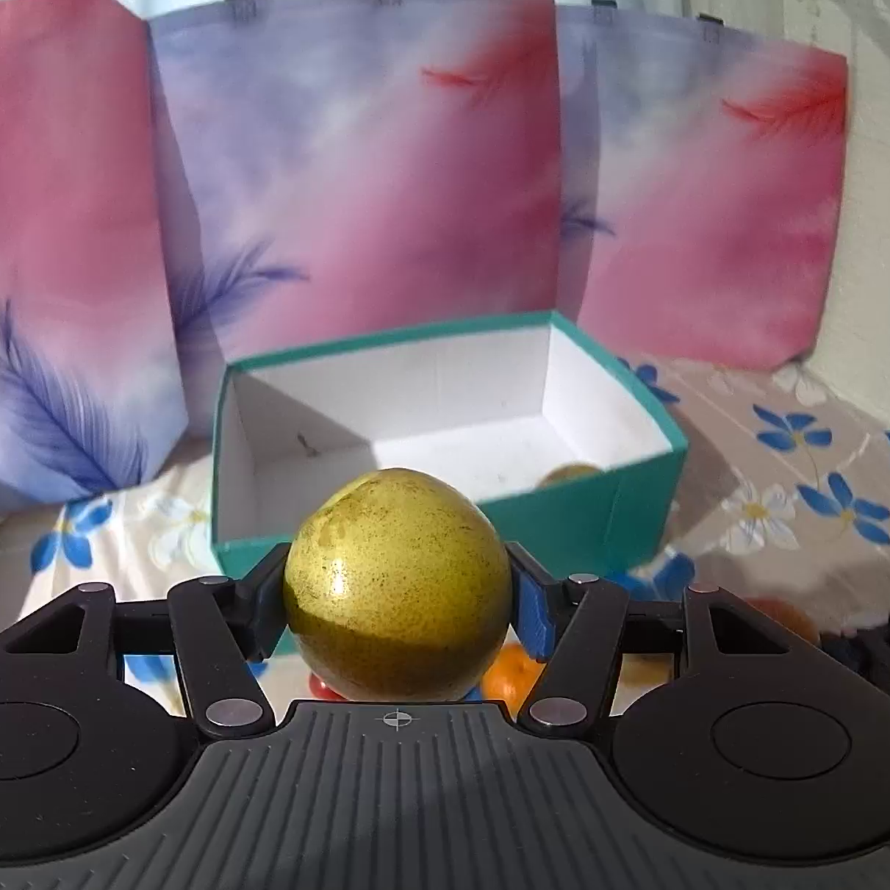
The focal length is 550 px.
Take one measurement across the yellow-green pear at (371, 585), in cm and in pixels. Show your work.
Real size ≈ 5.0 cm
Edges: (282, 585), (511, 585)
Size in the image = 511 − 282 = 229 px
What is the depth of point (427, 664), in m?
0.10
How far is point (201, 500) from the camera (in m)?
0.45
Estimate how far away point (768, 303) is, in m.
0.52
